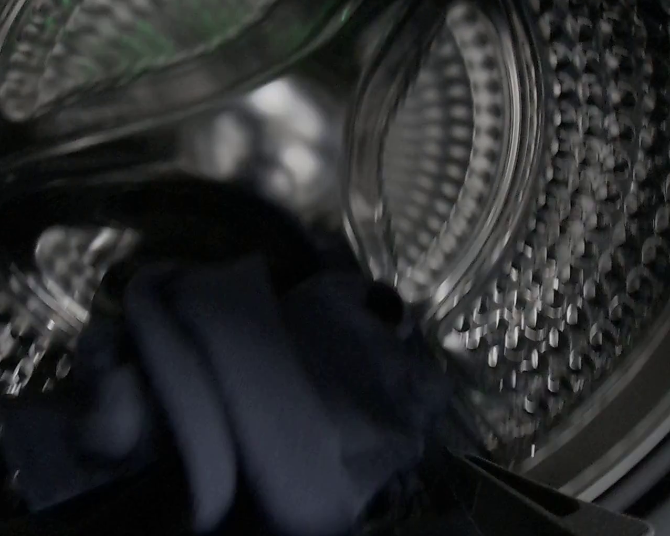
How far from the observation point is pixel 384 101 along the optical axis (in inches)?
6.61

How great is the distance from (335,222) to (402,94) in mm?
101

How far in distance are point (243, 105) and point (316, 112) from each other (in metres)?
0.043

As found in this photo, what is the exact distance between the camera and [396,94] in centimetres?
16.9

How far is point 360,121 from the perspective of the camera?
170 mm

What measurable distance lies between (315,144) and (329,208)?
45 mm

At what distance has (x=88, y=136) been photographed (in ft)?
0.415

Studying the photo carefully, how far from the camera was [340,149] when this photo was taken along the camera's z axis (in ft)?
0.578

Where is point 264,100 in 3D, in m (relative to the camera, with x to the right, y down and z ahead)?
(-0.039, -0.100, 0.148)

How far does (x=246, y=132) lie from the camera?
0.506 feet

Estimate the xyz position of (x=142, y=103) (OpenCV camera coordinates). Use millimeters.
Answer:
(-109, -103, 129)

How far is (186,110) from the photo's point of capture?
138 millimetres

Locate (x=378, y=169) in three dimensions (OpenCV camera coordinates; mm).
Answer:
(31, -71, 194)

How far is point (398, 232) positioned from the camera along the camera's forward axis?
23.3 centimetres

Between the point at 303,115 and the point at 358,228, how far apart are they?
9.0 cm

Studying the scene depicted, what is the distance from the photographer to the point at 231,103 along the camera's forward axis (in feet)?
0.470
